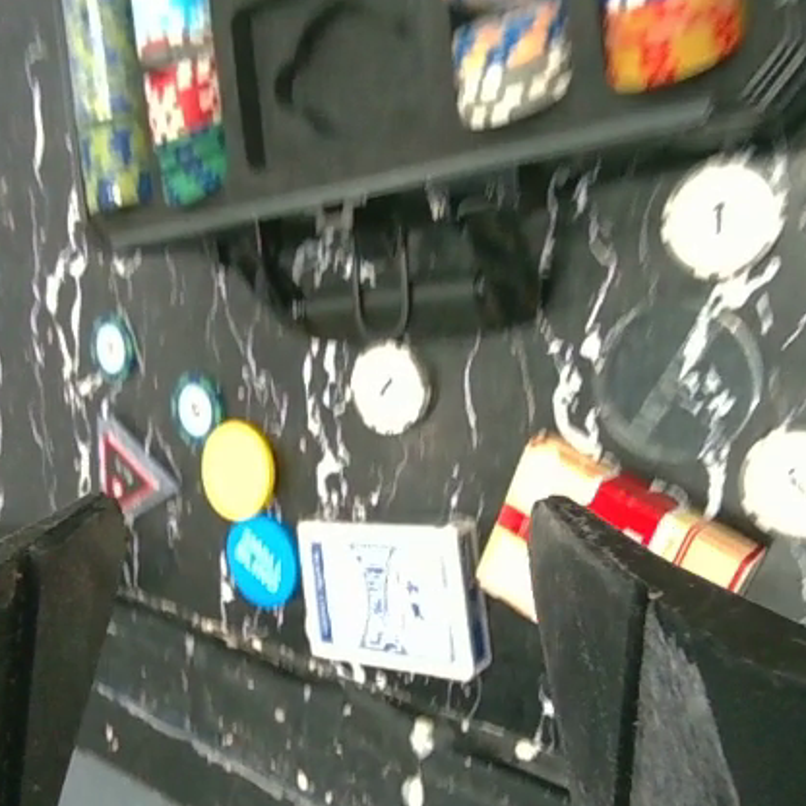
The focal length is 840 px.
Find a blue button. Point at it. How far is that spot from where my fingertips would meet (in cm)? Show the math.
Where the fingertips would meet: at (319, 513), depth ≈ 14.9 cm
Blue button: at (262, 558), depth ≈ 44.6 cm
Forward = object depth − fingertip depth = 44.6 − 14.9 = 29.7 cm
Right of the fingertips ≈ -4.6 cm
Down from the fingertips ≈ 6.0 cm
Total distance = √(forward² + right² + down²) = √(29.7² + (-4.6)² + 6.0²) = 30.6 cm
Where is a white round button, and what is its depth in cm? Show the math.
Position in the image: (723, 210)
Edge pixels: (683, 180), (760, 257)
Apparent size = √((760 − 683)² + (257 − 180)²) = 109 px
Actual size ≈ 3.8 cm
Depth = focal length × actual size / apparent size = 840 × 3.8 / 109 = 29.3 cm
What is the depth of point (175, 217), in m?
0.38
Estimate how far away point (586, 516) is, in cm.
12.9
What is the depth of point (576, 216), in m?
0.32
